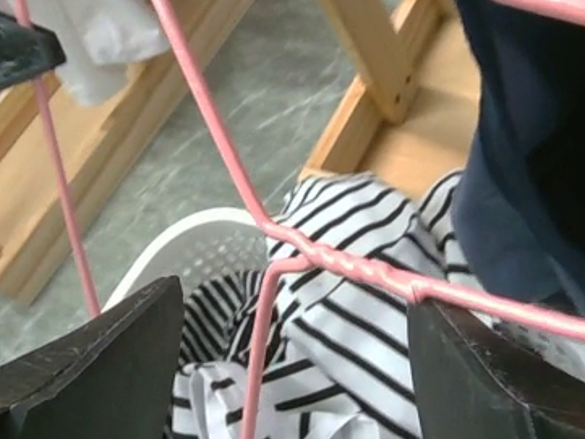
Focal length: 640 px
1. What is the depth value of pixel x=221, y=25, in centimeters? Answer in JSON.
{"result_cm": 72.7}
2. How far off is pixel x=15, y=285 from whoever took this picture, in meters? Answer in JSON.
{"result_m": 0.644}
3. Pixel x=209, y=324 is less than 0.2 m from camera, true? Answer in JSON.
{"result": false}
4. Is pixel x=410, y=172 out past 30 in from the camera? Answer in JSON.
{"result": false}
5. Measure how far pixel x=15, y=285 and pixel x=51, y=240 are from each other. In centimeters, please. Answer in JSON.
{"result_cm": 5.6}
